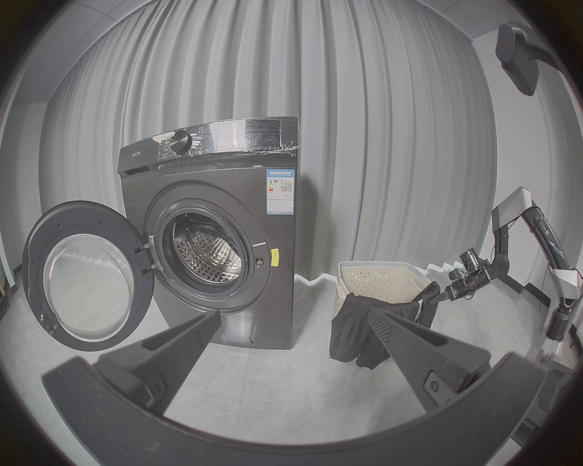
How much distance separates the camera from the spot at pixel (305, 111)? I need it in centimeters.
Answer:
I'd say 79.3 centimeters.
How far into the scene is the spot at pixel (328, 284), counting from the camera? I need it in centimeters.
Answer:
It's about 107.1 centimeters away.
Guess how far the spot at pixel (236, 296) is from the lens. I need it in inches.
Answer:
It's roughly 19.3 inches from the lens.
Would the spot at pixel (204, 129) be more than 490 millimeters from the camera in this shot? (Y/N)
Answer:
N
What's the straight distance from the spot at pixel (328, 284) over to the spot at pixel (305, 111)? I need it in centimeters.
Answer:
About 114.0 centimeters apart.
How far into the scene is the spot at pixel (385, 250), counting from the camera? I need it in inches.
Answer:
That's 42.1 inches.
